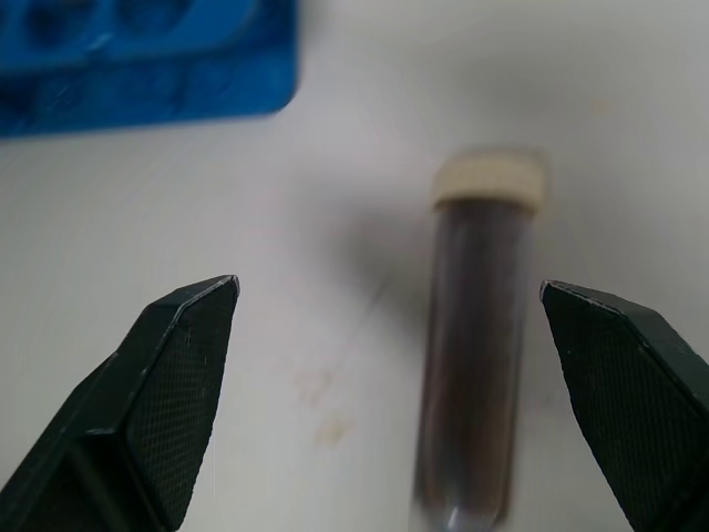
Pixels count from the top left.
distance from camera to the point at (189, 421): 0.072m
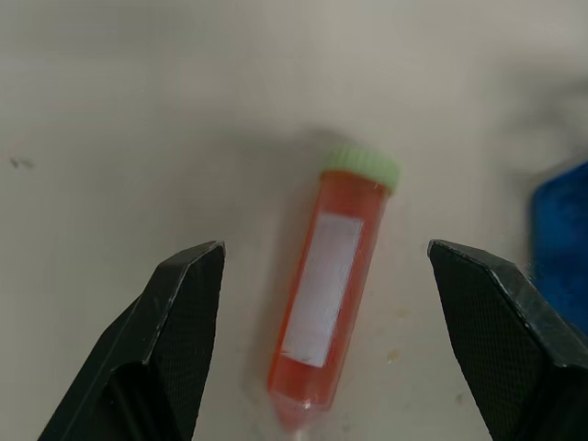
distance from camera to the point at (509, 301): 0.066m
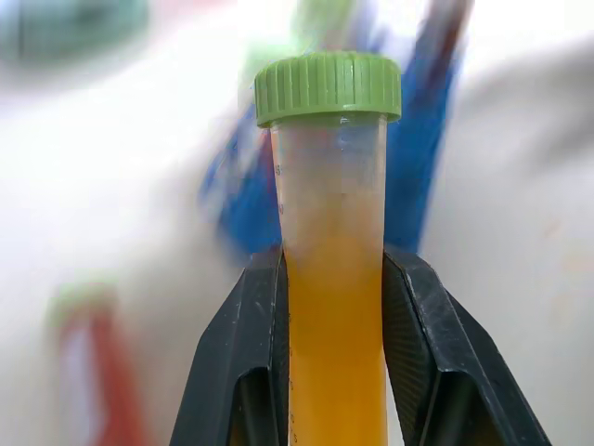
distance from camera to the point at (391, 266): 0.085m
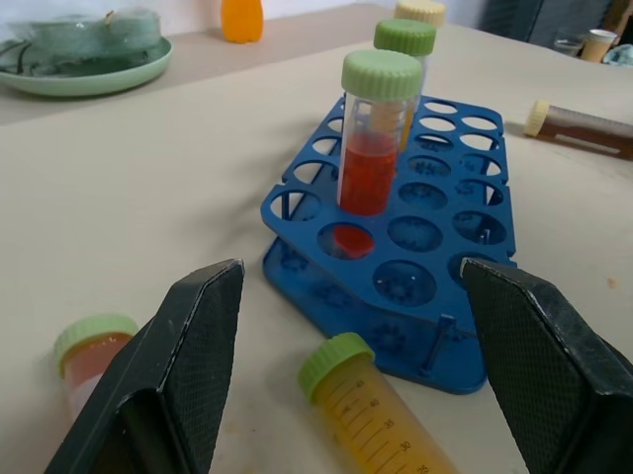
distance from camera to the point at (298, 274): 0.213m
